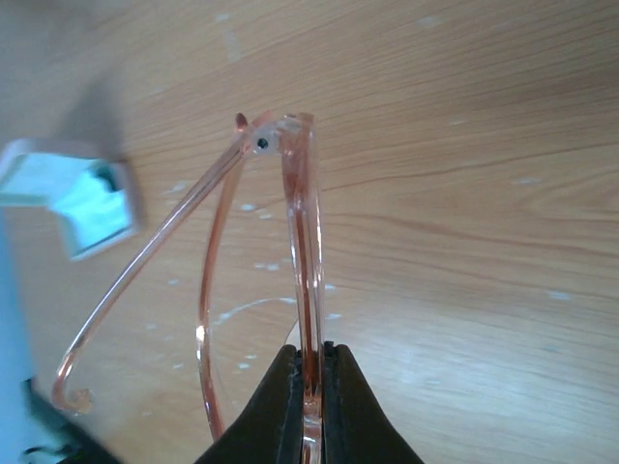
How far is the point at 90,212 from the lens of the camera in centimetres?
39.9

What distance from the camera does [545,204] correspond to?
0.150 metres

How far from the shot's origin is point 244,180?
0.256 m

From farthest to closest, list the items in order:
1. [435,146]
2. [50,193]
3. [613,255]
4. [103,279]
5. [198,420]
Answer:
[103,279] > [50,193] > [198,420] > [435,146] > [613,255]

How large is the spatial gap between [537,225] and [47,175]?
15.16 inches

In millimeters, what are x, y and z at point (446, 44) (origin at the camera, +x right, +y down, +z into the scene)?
(60, -81, 163)

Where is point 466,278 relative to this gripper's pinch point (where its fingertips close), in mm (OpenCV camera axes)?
(71, -10, 78)

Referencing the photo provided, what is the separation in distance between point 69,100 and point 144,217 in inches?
7.21

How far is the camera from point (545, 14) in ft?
0.459

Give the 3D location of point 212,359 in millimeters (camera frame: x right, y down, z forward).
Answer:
(-81, 107, 314)

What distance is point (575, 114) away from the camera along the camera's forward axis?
139 millimetres

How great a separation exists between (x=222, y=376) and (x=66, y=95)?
34.8 cm

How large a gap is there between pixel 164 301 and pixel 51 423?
487 mm

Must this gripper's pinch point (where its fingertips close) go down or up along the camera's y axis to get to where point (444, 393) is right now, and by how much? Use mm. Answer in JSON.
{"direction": "down", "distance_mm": 50}

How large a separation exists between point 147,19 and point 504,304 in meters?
0.320

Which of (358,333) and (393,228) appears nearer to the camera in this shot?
(393,228)

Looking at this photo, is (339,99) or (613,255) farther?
(339,99)

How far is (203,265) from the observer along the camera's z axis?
0.300 m

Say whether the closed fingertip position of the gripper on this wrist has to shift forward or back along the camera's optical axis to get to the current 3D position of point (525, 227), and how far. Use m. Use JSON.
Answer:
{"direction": "forward", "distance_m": 0.060}

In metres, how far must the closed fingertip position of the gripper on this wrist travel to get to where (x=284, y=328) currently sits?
0.163

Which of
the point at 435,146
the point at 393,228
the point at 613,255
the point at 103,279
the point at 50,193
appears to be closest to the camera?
the point at 613,255

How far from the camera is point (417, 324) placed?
19.3 cm

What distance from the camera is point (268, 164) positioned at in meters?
0.240

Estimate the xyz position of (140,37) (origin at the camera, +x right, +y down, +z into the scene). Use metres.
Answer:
(-0.137, -0.158, 0.306)

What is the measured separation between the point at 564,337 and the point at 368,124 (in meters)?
0.129

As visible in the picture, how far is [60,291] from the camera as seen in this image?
52.5 centimetres

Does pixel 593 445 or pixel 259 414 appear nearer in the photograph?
pixel 259 414
